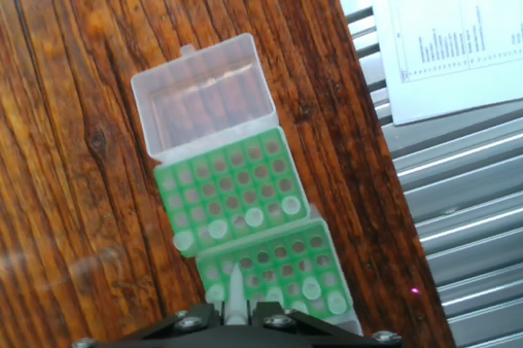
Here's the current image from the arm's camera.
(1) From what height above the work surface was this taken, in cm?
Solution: 56.6 cm
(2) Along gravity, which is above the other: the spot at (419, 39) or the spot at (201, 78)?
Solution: The spot at (201, 78)
